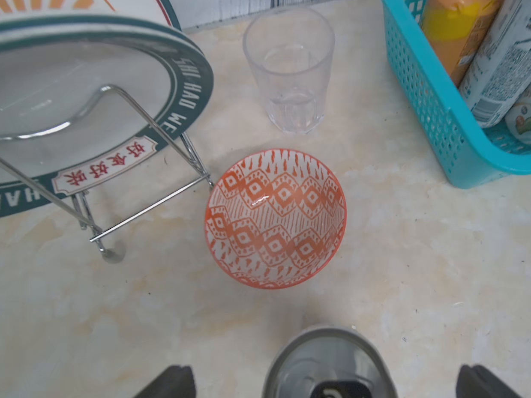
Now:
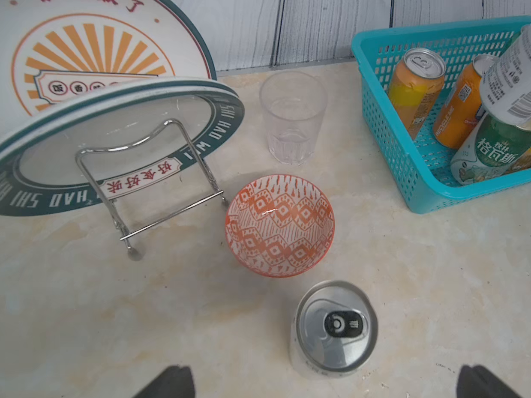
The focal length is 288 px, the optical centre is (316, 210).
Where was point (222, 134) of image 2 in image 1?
[196, 101]
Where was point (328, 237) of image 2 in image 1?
[338, 230]
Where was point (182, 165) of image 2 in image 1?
[158, 144]
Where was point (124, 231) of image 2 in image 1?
[96, 231]
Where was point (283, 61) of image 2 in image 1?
[287, 0]
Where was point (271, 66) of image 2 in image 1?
[272, 9]
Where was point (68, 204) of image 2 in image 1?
[15, 206]
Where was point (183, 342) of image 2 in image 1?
[169, 360]
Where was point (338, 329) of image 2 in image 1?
out of view
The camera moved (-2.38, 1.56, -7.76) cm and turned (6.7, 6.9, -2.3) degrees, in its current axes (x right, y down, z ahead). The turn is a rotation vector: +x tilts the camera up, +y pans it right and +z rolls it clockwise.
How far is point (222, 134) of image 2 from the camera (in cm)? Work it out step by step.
In image 1: (196, 101)
Lens distortion: small, but non-square pixels can throw off triangulation
Depth by eye: about 31.0 cm
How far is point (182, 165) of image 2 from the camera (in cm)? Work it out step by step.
In image 1: (158, 144)
Lens distortion: small
Corrected for the turn = (158, 144) rotated by (-6.7, -6.9, 2.3) degrees = (116, 168)
Shift in x = 116 - 182 = -66 px
Pixels from centre = 116 - 316 = -200 px
Depth = (focal length * move right - pixels from centre * move ahead) / shift = (288 * (-2.38) - (-200) * (-7.76)) / (-66) = (-685.44 - 1552) / (-66) = -2237.44 / (-66) = 33.9 cm
